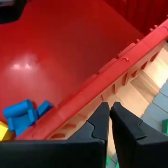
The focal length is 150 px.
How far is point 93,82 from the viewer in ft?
0.576

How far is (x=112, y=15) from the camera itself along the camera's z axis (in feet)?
1.377

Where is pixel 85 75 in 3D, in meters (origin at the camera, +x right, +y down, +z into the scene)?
(0.005, -0.022, 0.392)

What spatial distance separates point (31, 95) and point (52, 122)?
0.254 m

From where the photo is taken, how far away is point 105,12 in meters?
0.426

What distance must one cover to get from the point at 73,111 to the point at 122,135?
0.103 meters

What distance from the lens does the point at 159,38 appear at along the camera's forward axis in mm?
177

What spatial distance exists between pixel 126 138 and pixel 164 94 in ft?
1.090

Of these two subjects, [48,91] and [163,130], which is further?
[48,91]

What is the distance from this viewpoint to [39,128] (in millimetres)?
172

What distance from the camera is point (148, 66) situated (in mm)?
375

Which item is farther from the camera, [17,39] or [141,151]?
[17,39]

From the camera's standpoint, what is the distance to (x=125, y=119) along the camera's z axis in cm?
7.5

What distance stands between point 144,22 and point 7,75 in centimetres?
38.0

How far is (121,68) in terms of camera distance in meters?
0.175

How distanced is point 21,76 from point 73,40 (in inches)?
6.73

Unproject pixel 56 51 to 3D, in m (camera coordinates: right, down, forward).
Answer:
(-0.075, -0.089, 0.424)

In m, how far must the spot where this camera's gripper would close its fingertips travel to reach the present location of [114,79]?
0.072

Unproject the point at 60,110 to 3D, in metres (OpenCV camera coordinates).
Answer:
(-0.026, 0.029, 0.173)

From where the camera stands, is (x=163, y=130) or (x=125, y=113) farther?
(x=163, y=130)

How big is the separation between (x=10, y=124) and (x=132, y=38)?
365 millimetres

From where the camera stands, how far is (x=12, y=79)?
0.425m

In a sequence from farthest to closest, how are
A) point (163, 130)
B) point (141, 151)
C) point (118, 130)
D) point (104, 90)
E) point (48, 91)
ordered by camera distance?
point (48, 91) > point (163, 130) > point (104, 90) > point (118, 130) > point (141, 151)

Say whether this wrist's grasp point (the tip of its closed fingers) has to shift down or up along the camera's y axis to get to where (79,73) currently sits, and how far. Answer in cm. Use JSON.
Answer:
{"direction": "up", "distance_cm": 4.5}

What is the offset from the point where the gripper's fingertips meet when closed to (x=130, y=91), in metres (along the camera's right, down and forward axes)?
(0.094, 0.000, 0.258)

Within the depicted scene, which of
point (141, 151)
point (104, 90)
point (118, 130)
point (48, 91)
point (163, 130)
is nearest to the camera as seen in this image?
point (141, 151)

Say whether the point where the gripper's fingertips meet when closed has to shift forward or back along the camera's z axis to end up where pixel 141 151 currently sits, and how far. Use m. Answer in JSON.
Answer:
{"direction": "back", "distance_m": 0.057}
